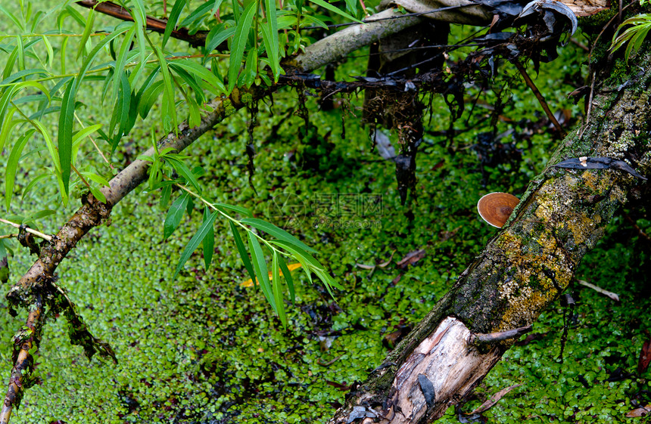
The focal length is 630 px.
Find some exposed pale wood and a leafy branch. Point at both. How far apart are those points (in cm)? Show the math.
Exposed pale wood: pixel (439, 369), depth ≈ 60.1 cm
Leafy branch: pixel (246, 224), depth ≈ 68.4 cm
Gap in the image plane ≈ 23.7 cm
Depth gap = 68.4 − 60.1 = 8.3 cm
Total distance = √(gap in the image plane² + depth gap²) = √(23.7² + 8.3²) = 25.1 cm
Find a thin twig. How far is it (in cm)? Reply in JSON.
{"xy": [540, 97], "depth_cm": 84.7}
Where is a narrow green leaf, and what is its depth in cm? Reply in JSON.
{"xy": [66, 133], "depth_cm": 54.8}
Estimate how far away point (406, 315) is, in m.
0.871
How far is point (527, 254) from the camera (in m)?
0.648
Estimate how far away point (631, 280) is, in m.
0.845
